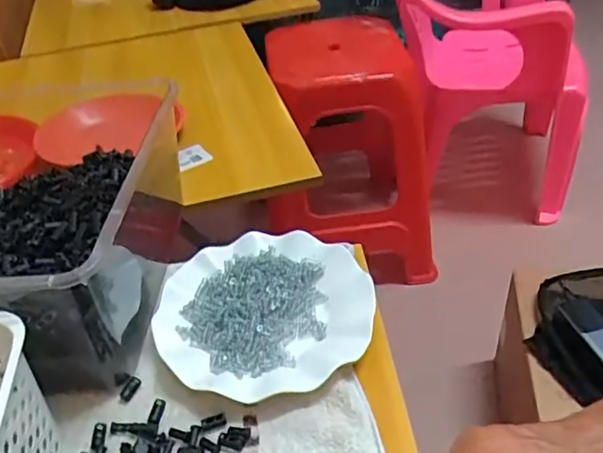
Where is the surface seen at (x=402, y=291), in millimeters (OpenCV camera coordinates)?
(215, 137, 1204)

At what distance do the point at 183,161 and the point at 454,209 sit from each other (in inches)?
34.61

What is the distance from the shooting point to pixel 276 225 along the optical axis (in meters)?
1.129

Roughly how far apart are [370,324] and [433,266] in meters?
0.797

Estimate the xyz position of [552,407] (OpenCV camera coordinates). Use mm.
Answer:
(314, 226, 710)

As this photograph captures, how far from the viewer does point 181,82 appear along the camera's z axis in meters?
0.910

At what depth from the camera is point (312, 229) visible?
1126 mm

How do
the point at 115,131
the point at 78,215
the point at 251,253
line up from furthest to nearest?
the point at 115,131, the point at 251,253, the point at 78,215

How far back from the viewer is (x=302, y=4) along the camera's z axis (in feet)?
4.041

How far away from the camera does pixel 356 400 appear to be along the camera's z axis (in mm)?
425

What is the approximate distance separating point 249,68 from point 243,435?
0.617 m

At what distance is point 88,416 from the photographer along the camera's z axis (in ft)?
1.419

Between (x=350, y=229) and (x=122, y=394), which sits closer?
(x=122, y=394)

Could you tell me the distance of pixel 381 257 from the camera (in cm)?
118.1

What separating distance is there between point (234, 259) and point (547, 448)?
32.8 centimetres

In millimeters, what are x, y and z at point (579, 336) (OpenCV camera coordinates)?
(356, 141, 728)

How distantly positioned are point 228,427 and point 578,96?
113.3 cm

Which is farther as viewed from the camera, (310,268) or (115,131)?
(115,131)

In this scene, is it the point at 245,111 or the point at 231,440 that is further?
the point at 245,111

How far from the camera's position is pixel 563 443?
10.80 inches

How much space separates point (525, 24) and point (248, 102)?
0.564 m

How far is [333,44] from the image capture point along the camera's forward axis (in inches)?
43.17

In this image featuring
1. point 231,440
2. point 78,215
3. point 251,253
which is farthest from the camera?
point 251,253
